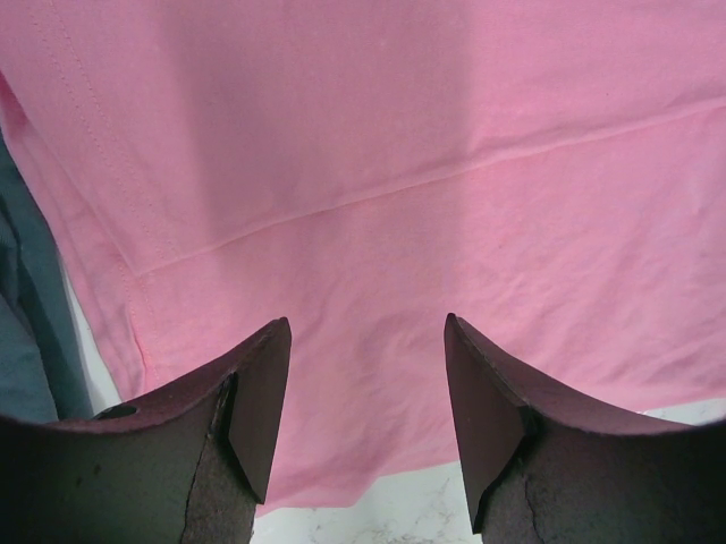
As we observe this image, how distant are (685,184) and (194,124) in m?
0.246

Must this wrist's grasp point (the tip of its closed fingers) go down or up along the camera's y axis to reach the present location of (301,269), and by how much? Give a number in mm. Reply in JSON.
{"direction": "up", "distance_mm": 21}

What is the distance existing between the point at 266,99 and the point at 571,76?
0.135 m

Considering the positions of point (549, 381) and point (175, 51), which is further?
point (175, 51)

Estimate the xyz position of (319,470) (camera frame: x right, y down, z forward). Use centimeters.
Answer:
(-3.0, 11.7, 26.1)

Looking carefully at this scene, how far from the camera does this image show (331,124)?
0.604ft

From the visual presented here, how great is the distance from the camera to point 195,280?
7.77 inches

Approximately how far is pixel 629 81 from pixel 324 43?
5.60 inches

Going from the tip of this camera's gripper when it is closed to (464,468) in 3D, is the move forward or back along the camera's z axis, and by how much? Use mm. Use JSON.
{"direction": "back", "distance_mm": 28}

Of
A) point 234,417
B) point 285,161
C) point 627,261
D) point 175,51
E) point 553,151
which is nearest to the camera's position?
point 234,417

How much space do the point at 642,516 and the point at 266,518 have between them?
0.269 meters

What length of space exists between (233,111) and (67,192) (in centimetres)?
7.0

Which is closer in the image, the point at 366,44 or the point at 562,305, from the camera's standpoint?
the point at 366,44

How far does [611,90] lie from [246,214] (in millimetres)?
177

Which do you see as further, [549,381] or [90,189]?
[90,189]

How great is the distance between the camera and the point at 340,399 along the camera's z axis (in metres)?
0.243

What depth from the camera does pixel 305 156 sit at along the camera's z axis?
0.187 m

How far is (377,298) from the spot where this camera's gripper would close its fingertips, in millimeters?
74

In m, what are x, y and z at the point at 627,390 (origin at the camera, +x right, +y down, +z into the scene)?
(0.172, 0.078, 0.293)

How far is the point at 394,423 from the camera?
0.849 feet

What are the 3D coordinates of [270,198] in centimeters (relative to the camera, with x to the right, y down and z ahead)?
(-4.2, -3.2, 19.1)

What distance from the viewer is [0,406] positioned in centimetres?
17.5

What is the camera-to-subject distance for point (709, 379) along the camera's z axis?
308 mm

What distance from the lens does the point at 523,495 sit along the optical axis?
0.245ft

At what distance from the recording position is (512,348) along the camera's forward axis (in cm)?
25.4

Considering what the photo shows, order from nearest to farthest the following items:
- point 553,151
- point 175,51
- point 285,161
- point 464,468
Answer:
1. point 464,468
2. point 175,51
3. point 285,161
4. point 553,151

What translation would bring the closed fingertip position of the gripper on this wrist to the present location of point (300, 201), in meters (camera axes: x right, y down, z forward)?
(-0.029, -0.050, 0.045)
